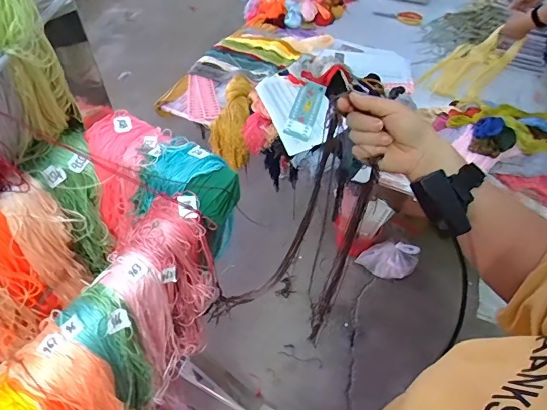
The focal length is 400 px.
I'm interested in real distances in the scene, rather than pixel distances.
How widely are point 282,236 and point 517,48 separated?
1289 millimetres

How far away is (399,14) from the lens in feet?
6.861

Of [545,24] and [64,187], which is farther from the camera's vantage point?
[545,24]

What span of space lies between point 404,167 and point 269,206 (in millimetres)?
1559

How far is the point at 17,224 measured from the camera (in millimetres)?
461

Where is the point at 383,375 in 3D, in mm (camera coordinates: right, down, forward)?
(383, 595, 1401)

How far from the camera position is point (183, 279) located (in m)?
0.497

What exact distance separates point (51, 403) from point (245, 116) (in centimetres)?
116.1

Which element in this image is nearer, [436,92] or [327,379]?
[327,379]

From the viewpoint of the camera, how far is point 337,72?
1437 mm

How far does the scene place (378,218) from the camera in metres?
1.671

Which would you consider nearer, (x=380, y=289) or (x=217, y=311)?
(x=217, y=311)

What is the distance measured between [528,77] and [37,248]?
1.631m

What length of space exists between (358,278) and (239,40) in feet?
3.995

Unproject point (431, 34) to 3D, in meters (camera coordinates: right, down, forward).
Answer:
(0.707, -0.763, 1.797)

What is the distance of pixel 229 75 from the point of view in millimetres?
1615

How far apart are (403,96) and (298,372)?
1042 mm

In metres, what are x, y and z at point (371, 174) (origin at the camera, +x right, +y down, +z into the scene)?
(0.117, -0.037, 0.482)

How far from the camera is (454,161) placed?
0.458m

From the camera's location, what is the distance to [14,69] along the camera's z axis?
0.402 meters

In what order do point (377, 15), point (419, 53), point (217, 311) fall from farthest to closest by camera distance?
point (377, 15)
point (419, 53)
point (217, 311)

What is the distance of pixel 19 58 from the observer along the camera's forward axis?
39.5 centimetres

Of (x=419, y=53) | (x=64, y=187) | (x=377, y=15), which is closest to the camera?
(x=64, y=187)
